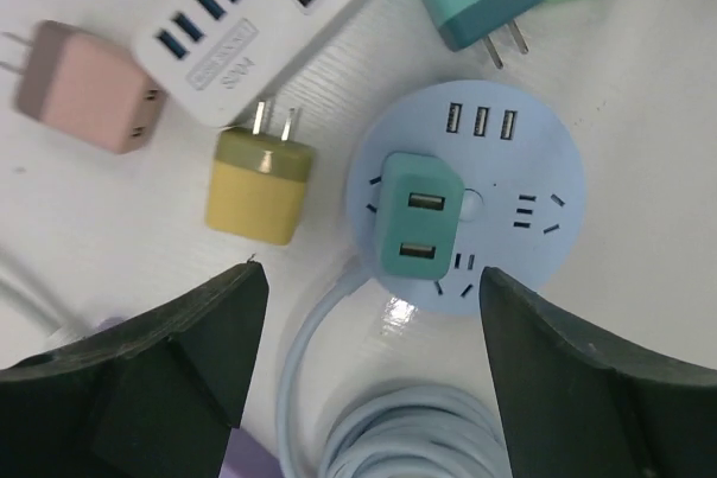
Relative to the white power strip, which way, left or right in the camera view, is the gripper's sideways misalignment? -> right
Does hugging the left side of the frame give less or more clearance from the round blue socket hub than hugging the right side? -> more
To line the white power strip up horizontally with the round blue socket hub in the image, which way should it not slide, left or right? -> left
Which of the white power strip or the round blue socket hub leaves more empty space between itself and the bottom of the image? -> the white power strip
